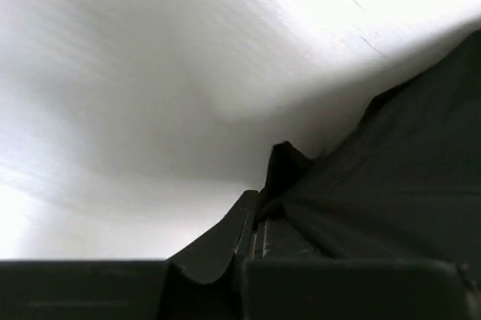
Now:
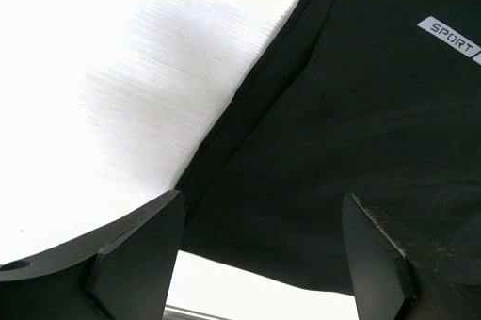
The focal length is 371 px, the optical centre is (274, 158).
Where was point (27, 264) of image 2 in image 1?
on the gripper
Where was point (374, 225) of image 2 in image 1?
on the gripper
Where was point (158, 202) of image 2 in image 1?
on the gripper
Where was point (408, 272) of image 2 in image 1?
on the gripper
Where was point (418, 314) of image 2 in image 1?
on the gripper
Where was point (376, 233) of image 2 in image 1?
on the gripper
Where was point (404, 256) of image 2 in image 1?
on the gripper
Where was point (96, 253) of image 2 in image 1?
on the gripper
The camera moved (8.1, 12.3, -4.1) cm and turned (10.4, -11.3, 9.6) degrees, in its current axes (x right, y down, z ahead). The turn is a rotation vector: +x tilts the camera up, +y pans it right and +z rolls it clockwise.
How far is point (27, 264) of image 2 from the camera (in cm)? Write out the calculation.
Match in image 1: it moves with the camera, so can't triangulate
Depth ≈ 7.7 cm
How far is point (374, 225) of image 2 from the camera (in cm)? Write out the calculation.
Match in image 1: it moves with the camera, so can't triangulate
Depth ≈ 10.4 cm
